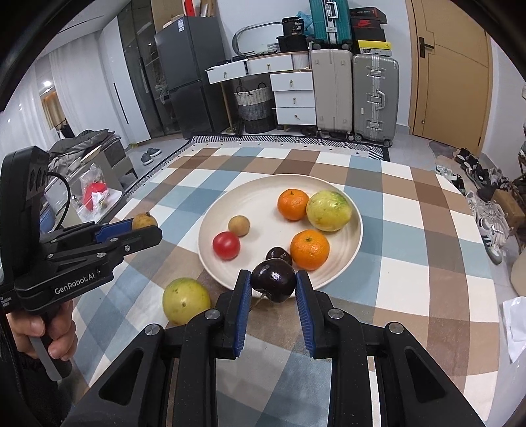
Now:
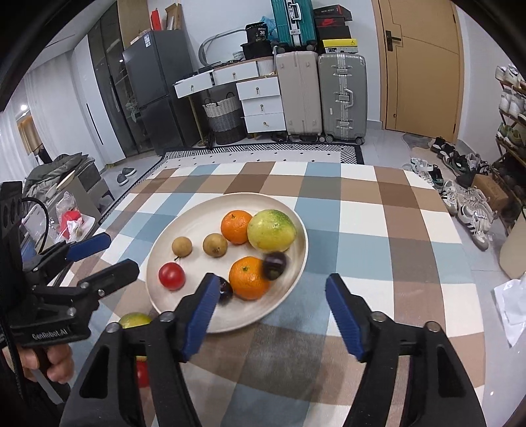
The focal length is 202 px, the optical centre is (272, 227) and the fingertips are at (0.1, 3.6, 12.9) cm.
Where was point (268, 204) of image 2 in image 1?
[321, 187]
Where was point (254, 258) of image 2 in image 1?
[316, 232]
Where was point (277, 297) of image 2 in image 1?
[335, 270]
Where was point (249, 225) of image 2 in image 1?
[311, 202]
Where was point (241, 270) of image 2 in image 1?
[305, 240]
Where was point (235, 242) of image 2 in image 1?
[291, 219]
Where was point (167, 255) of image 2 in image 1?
[220, 224]
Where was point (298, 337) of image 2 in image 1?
[353, 307]
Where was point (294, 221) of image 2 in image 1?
[349, 203]
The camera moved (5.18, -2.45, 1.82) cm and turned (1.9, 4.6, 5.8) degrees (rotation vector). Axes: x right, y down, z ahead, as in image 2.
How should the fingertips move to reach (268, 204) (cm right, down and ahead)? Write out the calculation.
Same point in image 1: (321, 187)
Lens distortion: too large to triangulate
Depth ≈ 29.8 cm
Right of the camera = (x - centre x) · depth / focal length = (268 - 272) · 29.8 / 202 = -0.6 cm
Down from the camera = (y - centre y) · depth / focal length = (204 - 227) · 29.8 / 202 = -3.4 cm
Offset = (right, down, depth) - fingertips = (-0.6, -3.4, 29.8) - (0.1, 3.6, 12.9) = (-0.7, -7.0, 16.9) cm
Between the fingers? no
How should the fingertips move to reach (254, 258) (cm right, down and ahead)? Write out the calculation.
Same point in image 1: (316, 232)
Lens distortion: small
With the camera's turn undone = (316, 232) rotated by (-1.9, -4.6, -5.8) degrees = (300, 235)
Disparity in x = 300 - 254 = 46 px
Pixels from centre = 300 - 272 = 28 px
Depth = (focal length · move right - pixels from centre · move ahead) / disparity = (202 · 5.18 - 28 · 1.82) / 46 = (1046.36 - 50.96) / 46 = 995.4 / 46 = 21.6 cm
Right of the camera = (x - centre x) · depth / focal length = (254 - 272) · 21.6 / 202 = -1.9 cm
Down from the camera = (y - centre y) · depth / focal length = (258 - 227) · 21.6 / 202 = 3.3 cm
Offset = (right, down, depth) - fingertips = (-1.9, 3.3, 21.6) - (0.1, 3.6, 12.9) = (-2.0, -0.3, 8.7) cm
Between the fingers? no
